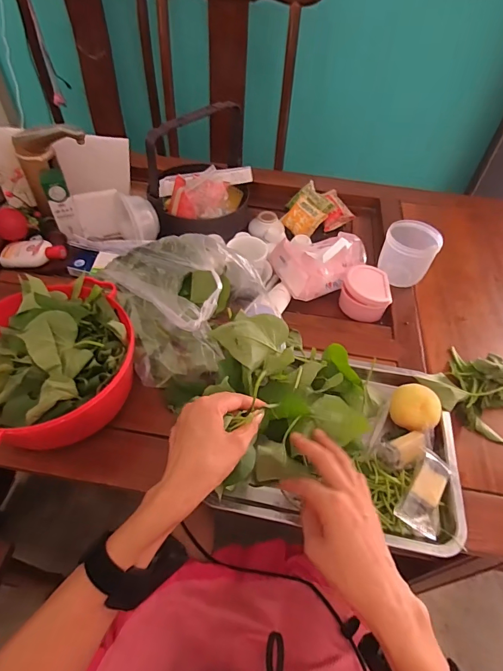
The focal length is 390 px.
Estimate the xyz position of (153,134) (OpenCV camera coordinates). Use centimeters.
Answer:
(-17.0, -34.6, 66.6)

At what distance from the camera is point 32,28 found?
1.280 metres

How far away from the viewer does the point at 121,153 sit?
31.98 inches

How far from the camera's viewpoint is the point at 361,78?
1.342 meters

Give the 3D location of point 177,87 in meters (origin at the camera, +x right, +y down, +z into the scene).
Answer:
(-0.268, -0.899, 1.400)

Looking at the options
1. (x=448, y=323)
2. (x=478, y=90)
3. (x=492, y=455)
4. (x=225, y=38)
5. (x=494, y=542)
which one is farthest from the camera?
(x=478, y=90)

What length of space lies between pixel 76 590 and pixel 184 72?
1.562 meters

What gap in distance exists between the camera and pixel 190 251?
52.7 centimetres

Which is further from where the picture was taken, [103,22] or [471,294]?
[103,22]

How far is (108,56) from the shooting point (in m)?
1.299

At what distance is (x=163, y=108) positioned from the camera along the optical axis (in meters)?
1.334

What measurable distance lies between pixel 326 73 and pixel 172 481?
1458 mm

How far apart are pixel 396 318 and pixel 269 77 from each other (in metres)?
1.003

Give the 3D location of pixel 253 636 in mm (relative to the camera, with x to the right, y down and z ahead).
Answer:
(4, 431, 552)

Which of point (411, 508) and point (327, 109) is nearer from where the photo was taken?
point (411, 508)

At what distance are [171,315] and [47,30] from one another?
55.96 inches

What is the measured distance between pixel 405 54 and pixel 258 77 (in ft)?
1.659

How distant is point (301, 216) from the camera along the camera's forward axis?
2.712ft

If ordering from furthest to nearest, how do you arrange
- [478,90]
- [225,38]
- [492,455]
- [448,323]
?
[478,90] > [225,38] > [448,323] > [492,455]

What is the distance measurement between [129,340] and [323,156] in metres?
1.306

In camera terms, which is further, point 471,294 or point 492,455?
point 471,294

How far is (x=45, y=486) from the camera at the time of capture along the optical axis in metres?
1.092

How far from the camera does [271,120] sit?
4.330ft
